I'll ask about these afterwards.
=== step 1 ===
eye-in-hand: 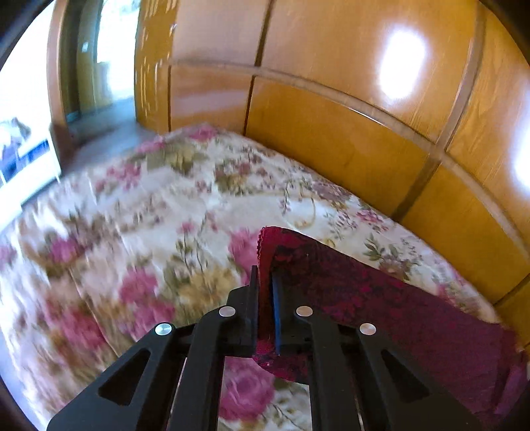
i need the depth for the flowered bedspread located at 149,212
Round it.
approximately 20 cm
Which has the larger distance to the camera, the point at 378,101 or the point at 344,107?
the point at 344,107
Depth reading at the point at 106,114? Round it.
approximately 185 cm
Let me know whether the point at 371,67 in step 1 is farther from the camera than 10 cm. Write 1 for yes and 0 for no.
1
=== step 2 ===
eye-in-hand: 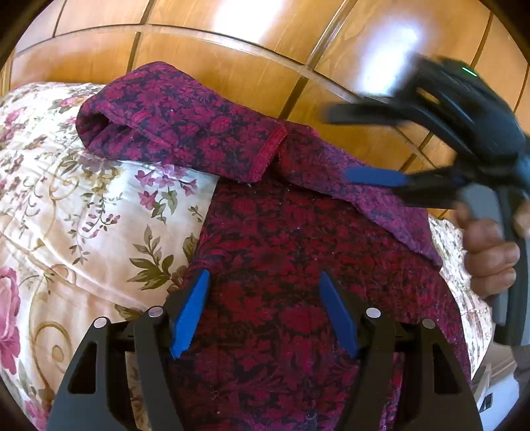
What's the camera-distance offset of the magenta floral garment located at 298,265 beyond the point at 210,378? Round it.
approximately 6 cm
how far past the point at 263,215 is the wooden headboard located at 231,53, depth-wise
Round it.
approximately 15 cm
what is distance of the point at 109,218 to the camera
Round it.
approximately 12 cm
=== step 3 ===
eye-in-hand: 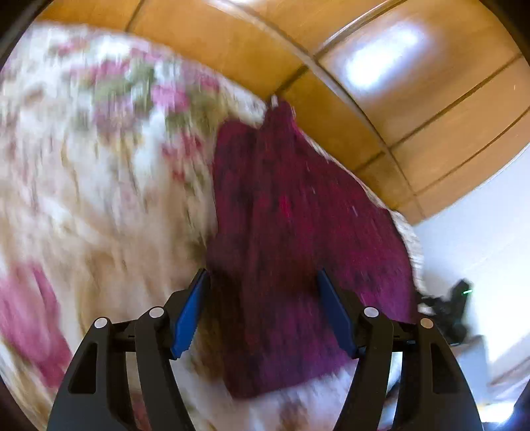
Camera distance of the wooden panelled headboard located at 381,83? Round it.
approximately 37 cm
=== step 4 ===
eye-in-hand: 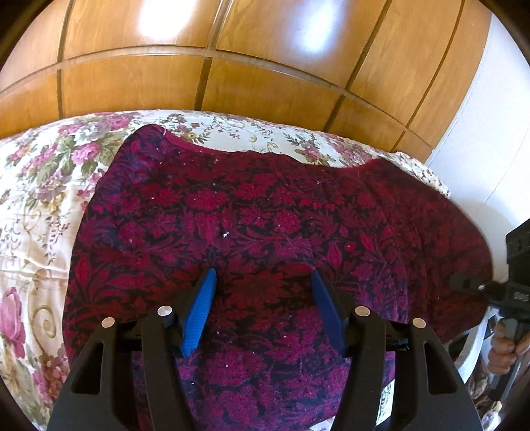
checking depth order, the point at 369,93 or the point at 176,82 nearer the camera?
the point at 176,82
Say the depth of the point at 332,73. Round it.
approximately 44 cm
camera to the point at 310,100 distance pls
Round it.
approximately 50 cm
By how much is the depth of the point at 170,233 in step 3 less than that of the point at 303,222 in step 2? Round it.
4 cm
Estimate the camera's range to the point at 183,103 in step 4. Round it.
approximately 41 cm
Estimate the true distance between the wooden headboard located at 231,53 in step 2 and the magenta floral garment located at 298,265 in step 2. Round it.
approximately 43 cm
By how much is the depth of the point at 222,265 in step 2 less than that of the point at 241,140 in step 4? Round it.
20 cm
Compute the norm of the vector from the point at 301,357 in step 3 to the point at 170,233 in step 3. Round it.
approximately 12 cm
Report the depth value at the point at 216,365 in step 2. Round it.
approximately 8 cm
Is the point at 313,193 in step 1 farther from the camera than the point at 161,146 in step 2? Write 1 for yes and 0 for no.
1
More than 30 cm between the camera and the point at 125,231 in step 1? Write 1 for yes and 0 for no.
0
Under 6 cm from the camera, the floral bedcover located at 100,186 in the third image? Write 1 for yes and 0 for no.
0
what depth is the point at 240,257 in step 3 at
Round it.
approximately 13 cm
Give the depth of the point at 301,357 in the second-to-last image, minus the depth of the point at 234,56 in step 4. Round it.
-25 cm
